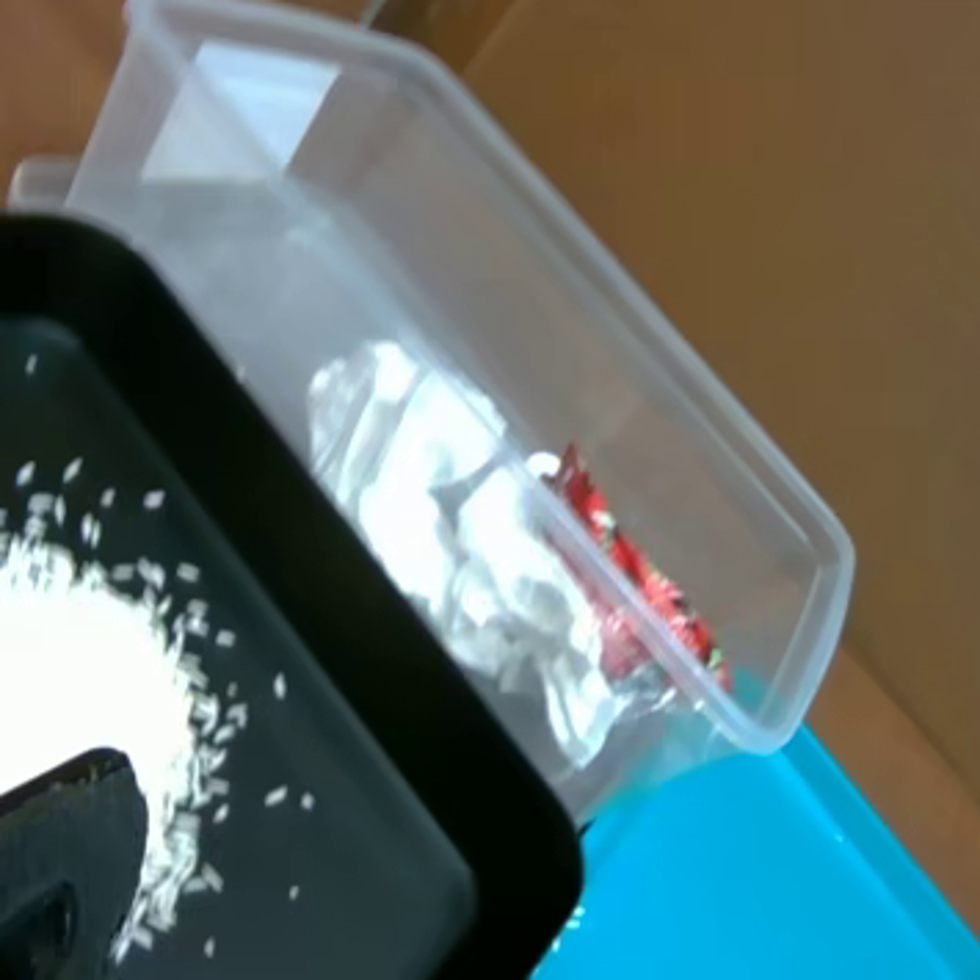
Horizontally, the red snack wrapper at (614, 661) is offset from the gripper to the right.
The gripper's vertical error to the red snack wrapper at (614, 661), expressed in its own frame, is 0.119 metres down.
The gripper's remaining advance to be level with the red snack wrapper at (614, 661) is 0.181 metres.
